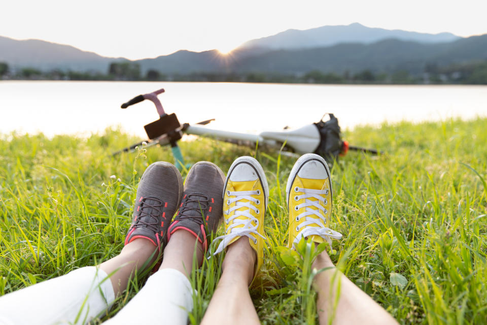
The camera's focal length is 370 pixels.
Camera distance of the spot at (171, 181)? 79.9 cm
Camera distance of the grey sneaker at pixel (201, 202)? 79.2 cm
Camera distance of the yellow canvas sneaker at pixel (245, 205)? 76.8 cm
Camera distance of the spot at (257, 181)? 81.0 cm
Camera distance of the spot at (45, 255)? 68.3 cm
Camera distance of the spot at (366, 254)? 67.1 cm
